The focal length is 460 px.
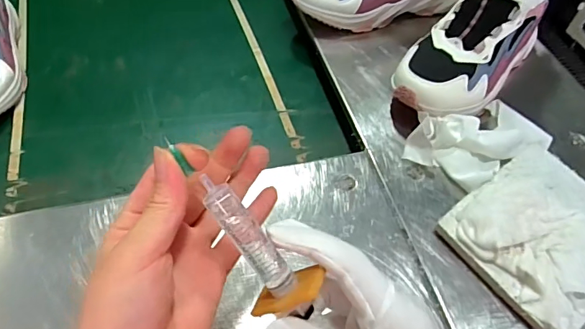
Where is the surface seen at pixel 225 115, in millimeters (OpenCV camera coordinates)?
(-85, -61, 559)

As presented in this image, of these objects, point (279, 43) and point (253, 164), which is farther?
point (279, 43)

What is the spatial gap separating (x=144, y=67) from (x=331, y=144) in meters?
0.27

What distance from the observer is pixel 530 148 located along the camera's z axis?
0.49 m

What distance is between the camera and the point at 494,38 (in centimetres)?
49.3

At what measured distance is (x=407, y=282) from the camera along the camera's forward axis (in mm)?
415

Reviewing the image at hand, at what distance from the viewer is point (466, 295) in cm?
41.1

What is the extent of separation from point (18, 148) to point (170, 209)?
1.187ft

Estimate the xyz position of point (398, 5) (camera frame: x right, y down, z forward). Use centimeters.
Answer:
(13.7, -21.0, 59.7)

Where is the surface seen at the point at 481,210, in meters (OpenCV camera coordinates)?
(0.167, 0.039, 0.425)

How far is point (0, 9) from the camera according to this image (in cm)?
54.3

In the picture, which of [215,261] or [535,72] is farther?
[535,72]

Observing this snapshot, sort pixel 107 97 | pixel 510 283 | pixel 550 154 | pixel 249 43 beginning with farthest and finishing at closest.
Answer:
pixel 249 43, pixel 107 97, pixel 550 154, pixel 510 283

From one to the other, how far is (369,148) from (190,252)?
0.28 m

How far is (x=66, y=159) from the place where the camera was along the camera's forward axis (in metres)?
0.49

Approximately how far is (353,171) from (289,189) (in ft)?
0.24

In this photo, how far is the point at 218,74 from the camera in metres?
0.59

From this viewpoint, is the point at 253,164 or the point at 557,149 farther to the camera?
the point at 557,149

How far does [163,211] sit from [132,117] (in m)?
0.34

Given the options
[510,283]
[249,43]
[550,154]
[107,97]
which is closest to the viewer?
[510,283]

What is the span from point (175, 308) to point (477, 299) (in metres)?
0.28

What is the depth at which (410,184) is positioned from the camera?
47.4cm

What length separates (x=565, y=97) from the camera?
55.2 cm
